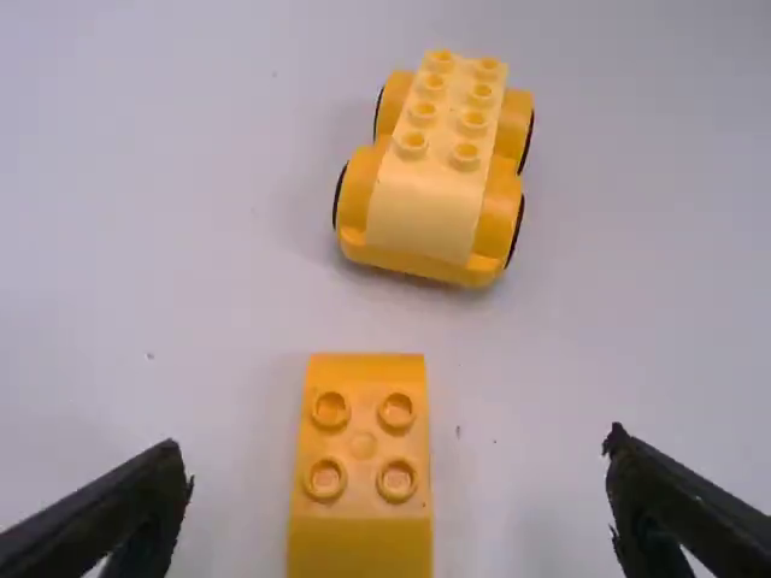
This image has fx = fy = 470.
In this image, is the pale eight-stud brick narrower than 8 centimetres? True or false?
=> true
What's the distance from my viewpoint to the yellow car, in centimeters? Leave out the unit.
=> 13.9
